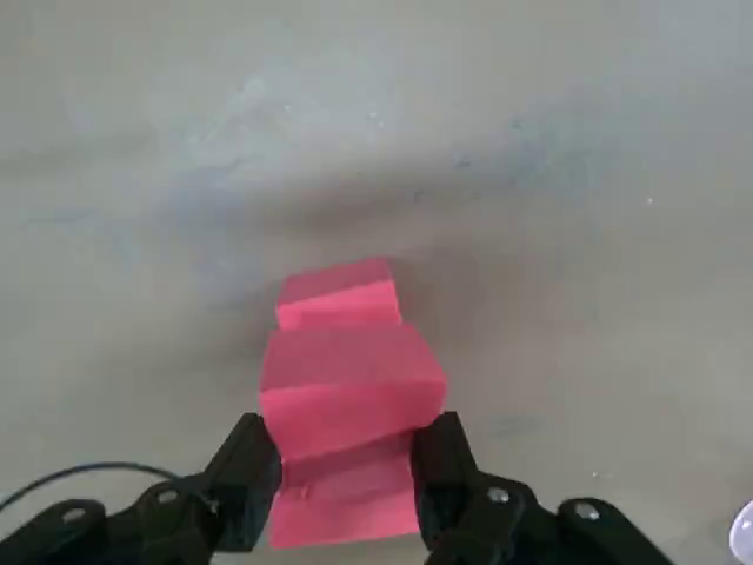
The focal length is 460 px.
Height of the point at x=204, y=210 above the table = 0 inches
